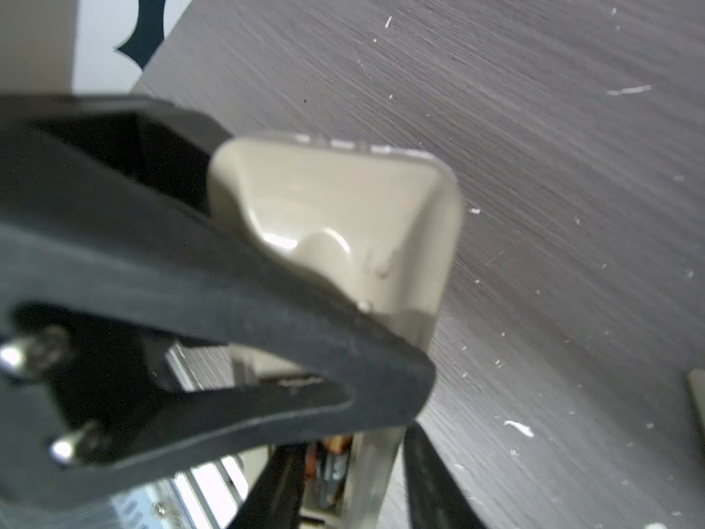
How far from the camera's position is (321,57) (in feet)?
0.913

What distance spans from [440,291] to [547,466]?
18.8 centimetres

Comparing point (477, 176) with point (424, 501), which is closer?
point (424, 501)

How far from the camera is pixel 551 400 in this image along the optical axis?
0.585 ft

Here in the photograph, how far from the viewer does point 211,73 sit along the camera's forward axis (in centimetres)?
32.6

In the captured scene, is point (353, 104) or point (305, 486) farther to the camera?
point (353, 104)

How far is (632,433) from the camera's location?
163 mm

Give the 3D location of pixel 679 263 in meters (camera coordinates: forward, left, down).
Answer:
(0.168, -0.189, 0.000)

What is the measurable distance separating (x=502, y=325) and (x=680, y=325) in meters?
0.091

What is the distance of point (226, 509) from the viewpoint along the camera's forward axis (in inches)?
9.35

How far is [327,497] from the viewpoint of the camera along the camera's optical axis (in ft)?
0.275

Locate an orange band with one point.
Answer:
(333, 442)

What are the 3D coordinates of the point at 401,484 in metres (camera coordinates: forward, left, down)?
(0.199, -0.033, 0.140)

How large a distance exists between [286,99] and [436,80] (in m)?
0.139

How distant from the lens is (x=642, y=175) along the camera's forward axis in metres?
0.181

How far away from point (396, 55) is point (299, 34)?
0.351ft

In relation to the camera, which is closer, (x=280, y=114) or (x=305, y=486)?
(x=305, y=486)

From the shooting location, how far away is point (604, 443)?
0.167 meters
